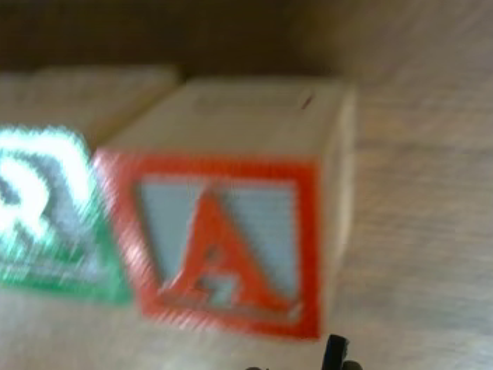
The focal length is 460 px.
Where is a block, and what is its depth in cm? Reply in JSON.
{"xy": [224, 171], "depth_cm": 5.4}
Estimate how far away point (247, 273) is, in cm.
6.3
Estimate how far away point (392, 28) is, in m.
0.069
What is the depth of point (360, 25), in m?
0.070
